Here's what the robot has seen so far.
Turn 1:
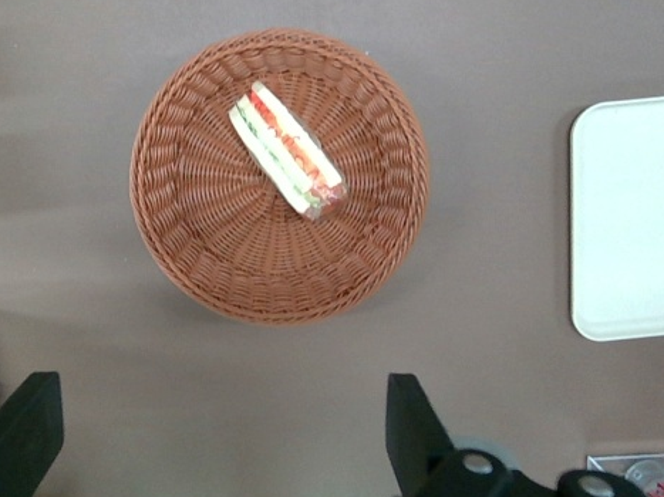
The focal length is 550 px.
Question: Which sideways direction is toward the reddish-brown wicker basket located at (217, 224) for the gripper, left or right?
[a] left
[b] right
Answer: a

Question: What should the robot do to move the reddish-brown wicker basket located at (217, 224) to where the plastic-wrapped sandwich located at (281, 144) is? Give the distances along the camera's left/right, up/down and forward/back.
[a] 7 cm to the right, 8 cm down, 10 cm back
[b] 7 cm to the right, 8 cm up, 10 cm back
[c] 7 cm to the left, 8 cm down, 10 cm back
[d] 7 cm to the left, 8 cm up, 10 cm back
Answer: b

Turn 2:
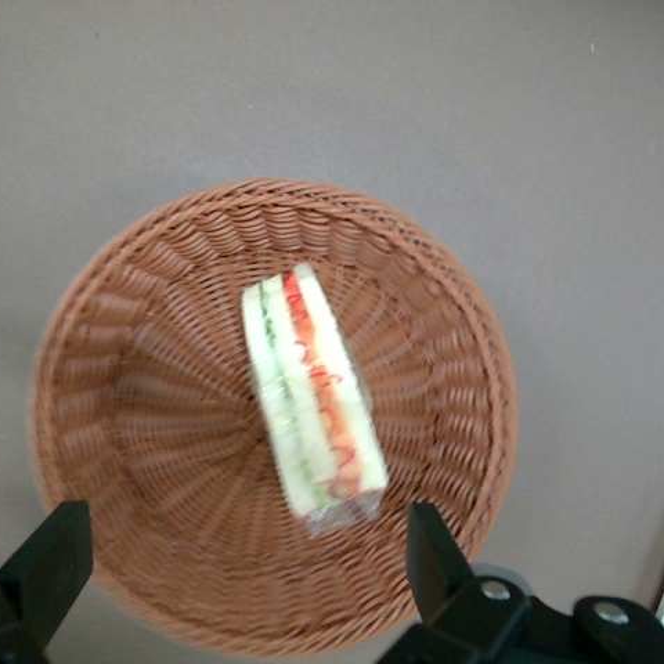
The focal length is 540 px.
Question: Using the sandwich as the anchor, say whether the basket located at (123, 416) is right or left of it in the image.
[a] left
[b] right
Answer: a

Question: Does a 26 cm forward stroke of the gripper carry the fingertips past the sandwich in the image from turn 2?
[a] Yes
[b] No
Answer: a

